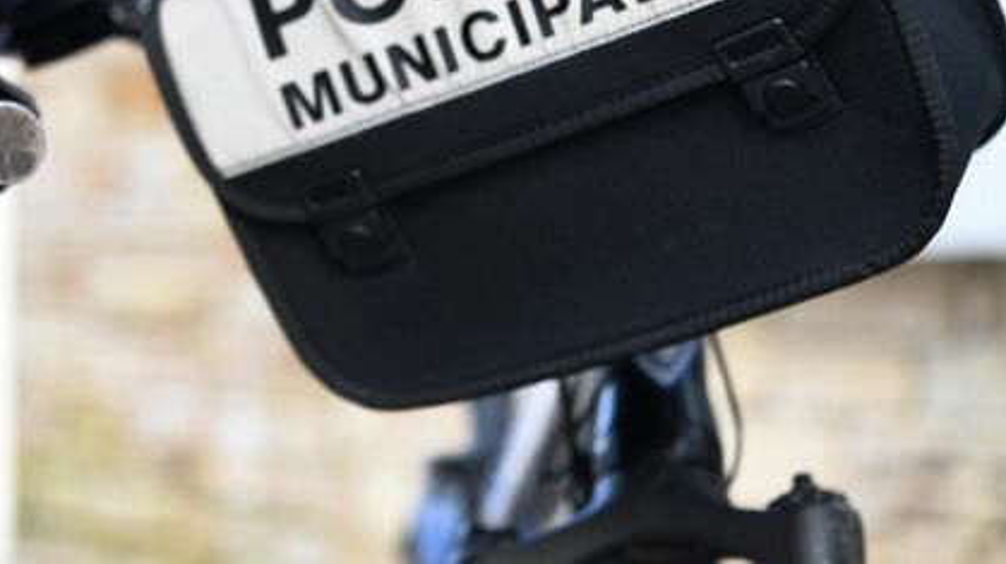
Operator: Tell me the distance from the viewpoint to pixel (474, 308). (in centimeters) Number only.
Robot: 105.8
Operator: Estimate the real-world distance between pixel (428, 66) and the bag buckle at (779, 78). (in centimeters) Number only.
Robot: 12.8
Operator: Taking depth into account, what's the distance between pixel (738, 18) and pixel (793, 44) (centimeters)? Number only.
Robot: 2.2
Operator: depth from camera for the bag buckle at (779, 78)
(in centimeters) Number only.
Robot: 97.9
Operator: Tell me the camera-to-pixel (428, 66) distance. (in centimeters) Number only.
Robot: 103.9
